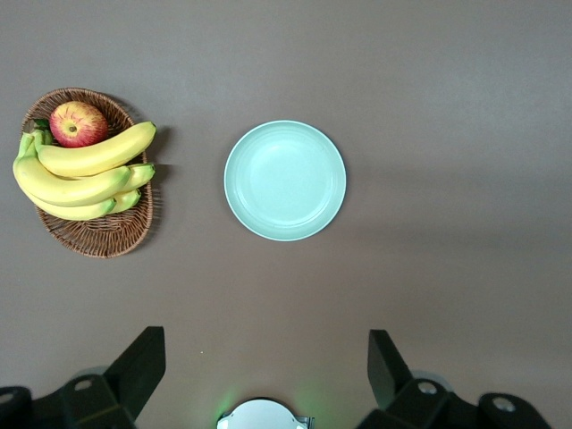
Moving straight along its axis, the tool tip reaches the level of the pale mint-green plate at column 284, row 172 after 429 millimetres.
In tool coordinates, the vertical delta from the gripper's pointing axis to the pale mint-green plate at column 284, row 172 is 103 millimetres up.
